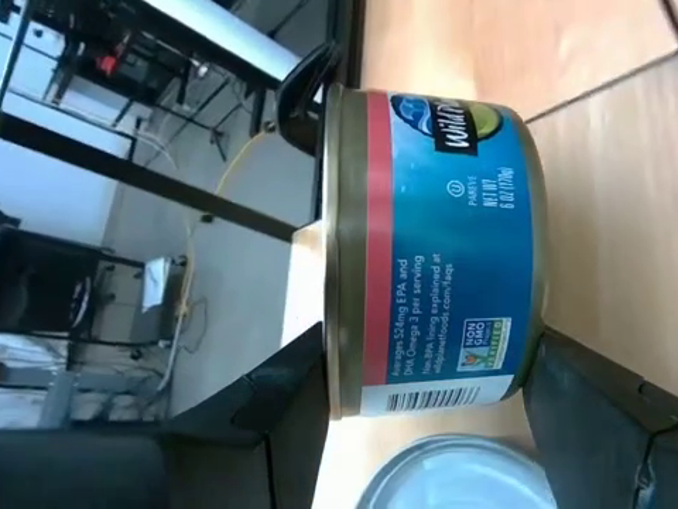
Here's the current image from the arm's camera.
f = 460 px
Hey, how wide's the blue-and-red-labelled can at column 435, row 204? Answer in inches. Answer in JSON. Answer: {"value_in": 1.5}
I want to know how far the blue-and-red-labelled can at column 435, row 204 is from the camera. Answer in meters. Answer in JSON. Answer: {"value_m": 0.080}
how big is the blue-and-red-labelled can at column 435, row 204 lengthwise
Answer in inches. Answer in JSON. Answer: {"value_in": 2.5}
